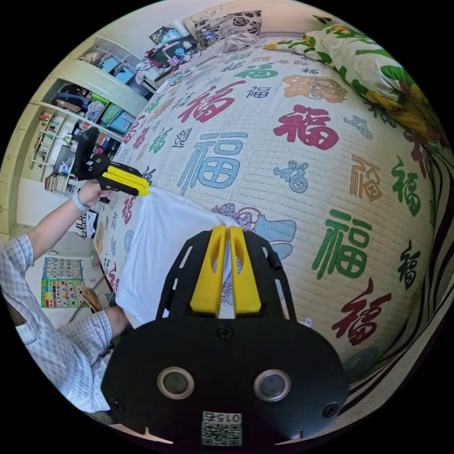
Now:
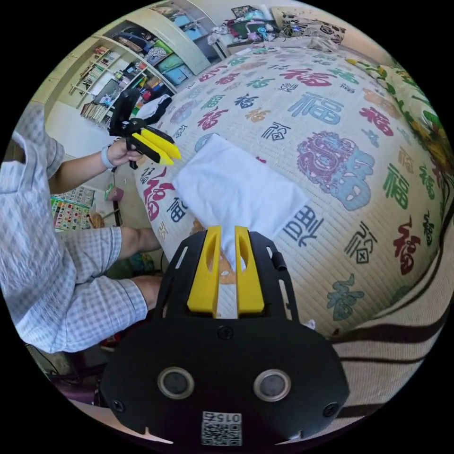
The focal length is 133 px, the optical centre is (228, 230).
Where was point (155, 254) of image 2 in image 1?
hidden
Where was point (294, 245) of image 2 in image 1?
hidden
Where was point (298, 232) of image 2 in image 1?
hidden
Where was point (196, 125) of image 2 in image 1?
[121, 216]
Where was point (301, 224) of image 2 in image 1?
hidden
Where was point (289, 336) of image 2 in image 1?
on the gripper
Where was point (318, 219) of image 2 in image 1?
hidden
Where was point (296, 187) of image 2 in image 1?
hidden
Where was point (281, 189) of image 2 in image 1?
hidden
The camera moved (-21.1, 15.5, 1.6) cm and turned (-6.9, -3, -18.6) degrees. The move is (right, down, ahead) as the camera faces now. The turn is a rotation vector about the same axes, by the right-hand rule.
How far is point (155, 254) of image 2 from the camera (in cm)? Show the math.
Same point in image 1: hidden, so can't triangulate
Depth ≈ 103.7 cm
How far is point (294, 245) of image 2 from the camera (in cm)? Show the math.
Same point in image 1: hidden, so can't triangulate
Depth ≈ 21.9 cm
